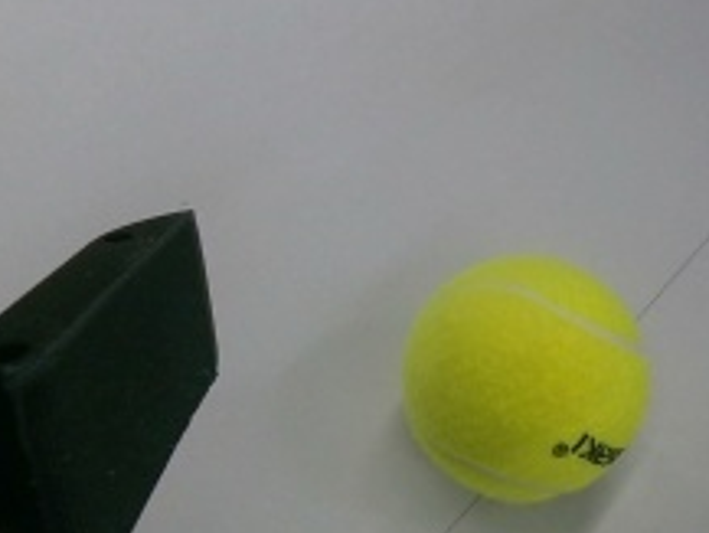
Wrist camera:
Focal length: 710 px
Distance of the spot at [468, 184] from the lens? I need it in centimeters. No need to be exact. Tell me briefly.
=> From where the picture was taken, the spot at [468, 184] is about 26 centimeters away.
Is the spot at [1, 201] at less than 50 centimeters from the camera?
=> yes
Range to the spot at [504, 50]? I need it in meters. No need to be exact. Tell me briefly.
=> From the lens, the spot at [504, 50] is about 0.31 meters away.
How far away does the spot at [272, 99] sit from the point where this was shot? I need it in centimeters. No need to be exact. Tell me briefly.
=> In this image, the depth of the spot at [272, 99] is roughly 28 centimeters.
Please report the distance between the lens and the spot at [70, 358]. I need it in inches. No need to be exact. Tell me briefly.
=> In this image, the depth of the spot at [70, 358] is roughly 3 inches.
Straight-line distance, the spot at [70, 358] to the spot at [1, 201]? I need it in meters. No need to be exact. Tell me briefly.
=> The real-world distance between the spot at [70, 358] and the spot at [1, 201] is approximately 0.20 meters.
